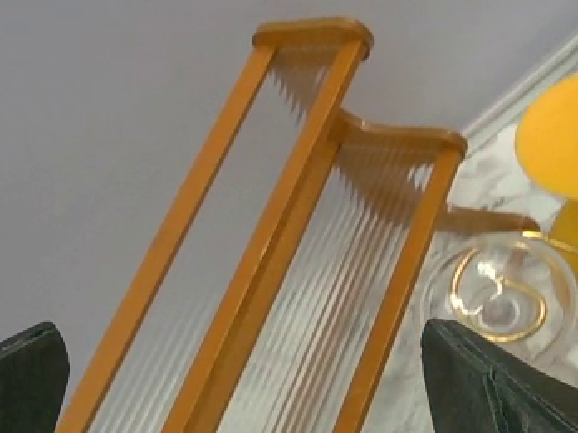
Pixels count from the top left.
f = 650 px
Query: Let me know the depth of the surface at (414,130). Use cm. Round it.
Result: 59 centimetres
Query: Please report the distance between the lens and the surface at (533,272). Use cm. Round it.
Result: 29 centimetres
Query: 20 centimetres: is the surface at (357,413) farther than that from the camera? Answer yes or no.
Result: Yes
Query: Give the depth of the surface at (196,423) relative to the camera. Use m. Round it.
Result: 0.40 metres
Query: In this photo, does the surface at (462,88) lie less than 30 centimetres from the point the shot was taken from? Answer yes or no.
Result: No
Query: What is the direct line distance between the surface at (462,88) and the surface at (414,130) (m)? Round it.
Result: 0.20 metres
